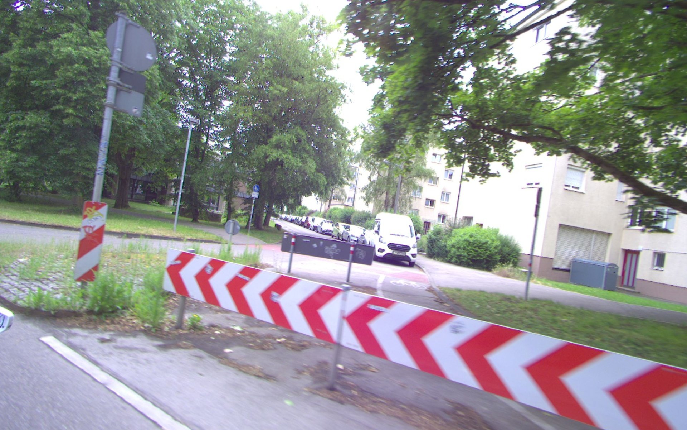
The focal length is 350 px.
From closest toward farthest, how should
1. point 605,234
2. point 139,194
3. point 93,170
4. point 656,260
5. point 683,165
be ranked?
point 683,165 → point 93,170 → point 656,260 → point 605,234 → point 139,194

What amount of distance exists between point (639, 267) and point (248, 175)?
23.2m

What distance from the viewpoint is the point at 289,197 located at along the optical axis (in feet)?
74.5

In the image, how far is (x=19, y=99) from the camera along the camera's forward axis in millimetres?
15534

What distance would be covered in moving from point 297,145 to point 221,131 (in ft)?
16.8

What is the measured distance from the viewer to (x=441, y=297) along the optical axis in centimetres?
905

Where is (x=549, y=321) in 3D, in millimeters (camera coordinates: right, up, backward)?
(3894, -1784, -6746)

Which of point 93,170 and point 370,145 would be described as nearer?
point 370,145

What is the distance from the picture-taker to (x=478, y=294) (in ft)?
30.1

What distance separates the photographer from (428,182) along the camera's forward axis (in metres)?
46.5

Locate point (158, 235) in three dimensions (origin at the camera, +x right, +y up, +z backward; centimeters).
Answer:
(-740, -41, -1401)

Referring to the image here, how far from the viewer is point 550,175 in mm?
19618

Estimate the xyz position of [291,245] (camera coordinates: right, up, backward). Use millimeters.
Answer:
(-1437, -547, -9518)

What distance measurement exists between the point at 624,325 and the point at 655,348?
5.89ft

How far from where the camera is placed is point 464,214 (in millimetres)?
27187

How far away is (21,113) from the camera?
1571cm

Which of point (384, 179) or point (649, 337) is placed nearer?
point (649, 337)

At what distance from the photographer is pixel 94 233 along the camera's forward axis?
14.8 ft

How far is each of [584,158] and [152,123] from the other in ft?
64.2

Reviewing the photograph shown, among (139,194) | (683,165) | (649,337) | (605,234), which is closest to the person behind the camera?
(649,337)

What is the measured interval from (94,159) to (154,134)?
330cm

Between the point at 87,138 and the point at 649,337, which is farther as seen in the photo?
the point at 87,138

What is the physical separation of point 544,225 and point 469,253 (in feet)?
15.2
